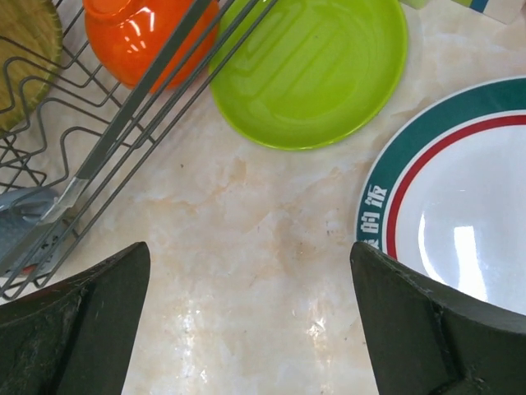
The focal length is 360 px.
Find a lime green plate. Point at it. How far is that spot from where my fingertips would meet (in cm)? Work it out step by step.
Where the fingertips would meet: pixel (250, 249), depth: about 14.9 cm
Lime green plate: pixel (304, 84), depth: about 27.6 cm
Ahead = object depth - fingertip depth = 27.6 - 14.9 = 12.7 cm
Right of the fingertips: about 3.9 cm
Down from the fingertips: about -11.0 cm
Total distance = sqrt(ahead^2 + right^2 + down^2) = sqrt(12.7^2 + 3.9^2 + (-11.0)^2) = 17.2 cm
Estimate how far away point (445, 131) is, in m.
0.23
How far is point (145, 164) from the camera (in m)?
0.32
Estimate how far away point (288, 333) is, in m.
0.27
